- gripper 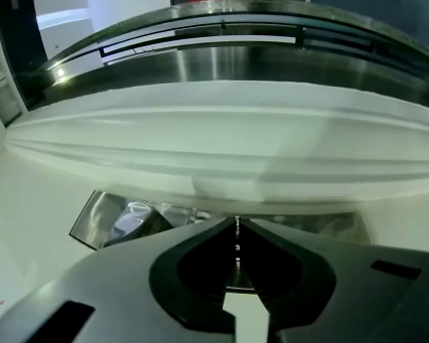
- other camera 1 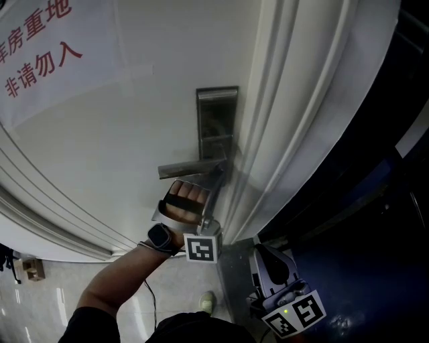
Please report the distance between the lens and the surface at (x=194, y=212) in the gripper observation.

Approximately 15.1 centimetres

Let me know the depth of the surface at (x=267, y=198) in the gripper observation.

Approximately 14.4 centimetres

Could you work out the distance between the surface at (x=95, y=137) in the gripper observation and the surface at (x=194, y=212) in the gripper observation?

Approximately 19.2 centimetres

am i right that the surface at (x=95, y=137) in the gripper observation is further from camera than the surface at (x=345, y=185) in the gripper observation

Yes

